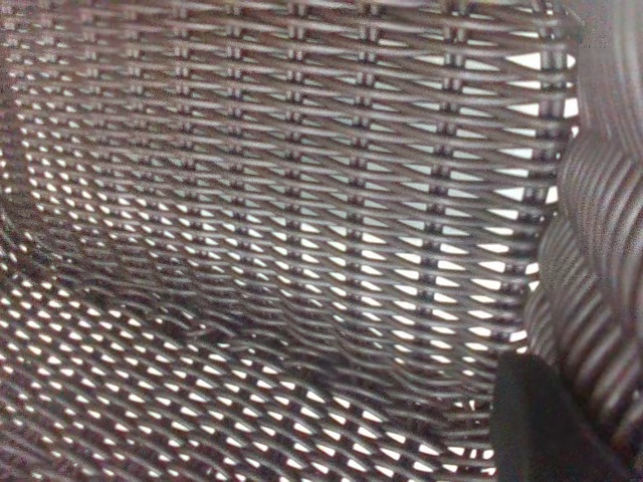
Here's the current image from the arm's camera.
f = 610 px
Question: Estimate how far from the lens pixel 583,445 is. Give it in m. Reply in plain English.
Answer: Approximately 0.091 metres.

Question: What's the z-distance of pixel 511,389 from the camera? Give it in m. Reply in plain English.
Answer: Pixel 511,389 sits about 0.111 metres away.

Question: Measure how far pixel 511,389 and pixel 487,401 are from each other. Give it in m. Reply in plain English.
Answer: Around 0.092 metres, point to point.

Question: Say the depth of pixel 487,401. Give it in m. Reply in plain English.
Answer: Somewhere near 0.198 metres.

Question: How far away from the viewer does pixel 507,397 sit? Give it in m. Reply in plain English.
Answer: I'd say 0.113 metres.

Question: Pixel 501,423 further away than pixel 583,433? True or false?
Answer: True.

Question: What is the Euclidean distance between pixel 507,397 and pixel 572,432? Give it in m. Reply in plain English.
Answer: The distance is about 0.020 metres.

Question: Not the pixel distance, the real one: how far is pixel 583,433 from pixel 583,445? Give it in m. Reply in plain English.
Answer: Roughly 0.004 metres.

